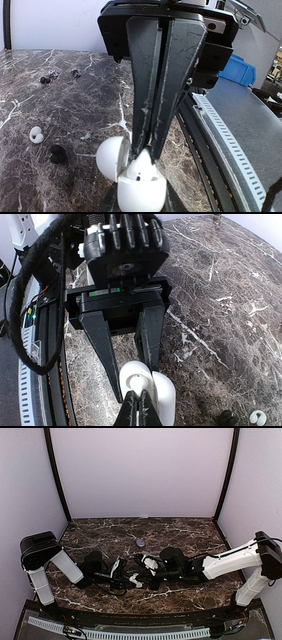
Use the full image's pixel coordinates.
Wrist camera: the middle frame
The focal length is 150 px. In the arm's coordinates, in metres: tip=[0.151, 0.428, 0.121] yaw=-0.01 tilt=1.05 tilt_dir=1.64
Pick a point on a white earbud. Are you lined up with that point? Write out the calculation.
White earbud: pixel (136, 381)
Spot straight below the gripper: (149, 404)
Error right in the image ≈ 0.001 m
Error up in the image ≈ 0.010 m
Image right, in the arm's axes = (cos(yaw), sin(yaw)) = (cos(-0.01), sin(-0.01)) = (1.000, -0.010)
Image up, in the arm's axes = (-sin(yaw), cos(yaw)) = (0.010, 1.000)
Move = error right × image right + error up × image up = 0.001 × (1.000, -0.010) + 0.010 × (0.010, 1.000) = (0.001, 0.010) m
Target = tip + move = (0.151, 0.428) + (0.001, 0.010) = (0.152, 0.438) m
Length of the move = √(0.001² + 0.010²) = 0.010 m
Lined up (within 0.02 m)? 0.010 < 0.02, so yes
